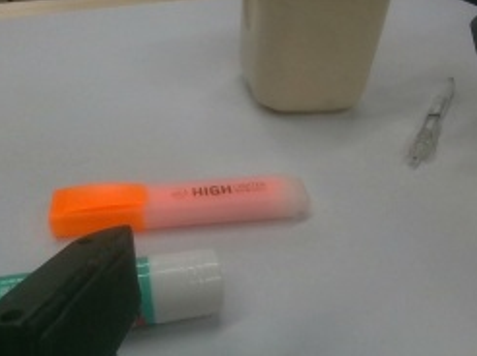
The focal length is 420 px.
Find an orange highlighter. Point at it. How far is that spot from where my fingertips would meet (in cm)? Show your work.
Where the fingertips would meet: at (317, 244), depth ~ 11.4 cm
Orange highlighter: at (92, 207), depth ~ 18.8 cm
Forward = object depth - fingertip depth = 18.8 - 11.4 = 7.4 cm
Right of the fingertips ~ -9.5 cm
Down from the fingertips ~ -1.2 cm
Total distance = sqrt(forward**2 + right**2 + down**2) = sqrt(7.4**2 + (-9.5)**2 + (-1.2)**2) = 12.1 cm
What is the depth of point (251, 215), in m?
0.209
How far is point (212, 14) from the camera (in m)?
0.419
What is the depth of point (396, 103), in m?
0.333
